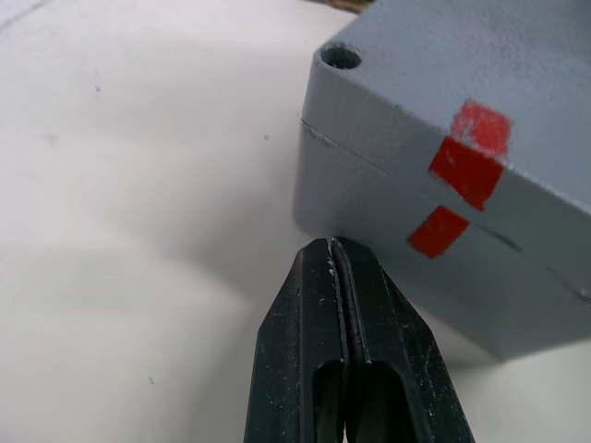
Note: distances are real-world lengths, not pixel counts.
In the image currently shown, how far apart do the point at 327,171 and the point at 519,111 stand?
38mm

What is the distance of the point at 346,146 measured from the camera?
2.82 inches

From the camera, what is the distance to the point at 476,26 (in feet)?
0.25

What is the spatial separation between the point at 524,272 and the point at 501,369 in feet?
0.14

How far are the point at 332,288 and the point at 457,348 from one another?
0.164ft

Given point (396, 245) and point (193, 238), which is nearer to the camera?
point (396, 245)

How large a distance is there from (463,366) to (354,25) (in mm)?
87

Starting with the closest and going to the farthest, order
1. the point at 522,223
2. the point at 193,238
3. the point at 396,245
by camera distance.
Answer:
the point at 522,223, the point at 396,245, the point at 193,238

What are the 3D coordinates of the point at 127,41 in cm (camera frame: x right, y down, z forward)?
(-7.3, -7.8, 15.8)

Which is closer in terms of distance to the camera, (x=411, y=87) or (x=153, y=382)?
(x=411, y=87)

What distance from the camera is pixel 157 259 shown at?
103 millimetres

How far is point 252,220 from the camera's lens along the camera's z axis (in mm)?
112

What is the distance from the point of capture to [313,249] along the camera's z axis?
86 mm

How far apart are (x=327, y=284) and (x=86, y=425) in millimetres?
64

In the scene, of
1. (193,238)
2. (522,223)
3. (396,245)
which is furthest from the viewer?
(193,238)

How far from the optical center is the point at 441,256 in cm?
7.7

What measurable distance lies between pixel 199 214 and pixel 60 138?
6.0cm

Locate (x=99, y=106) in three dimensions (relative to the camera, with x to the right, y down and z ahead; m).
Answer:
(-0.074, -0.043, 0.135)

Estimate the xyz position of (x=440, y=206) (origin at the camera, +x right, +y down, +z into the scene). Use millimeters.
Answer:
(27, -3, 68)

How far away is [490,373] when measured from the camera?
0.10 metres

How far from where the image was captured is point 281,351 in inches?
2.36

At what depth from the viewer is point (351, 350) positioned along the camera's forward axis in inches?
2.39

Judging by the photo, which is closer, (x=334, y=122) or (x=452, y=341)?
(x=334, y=122)
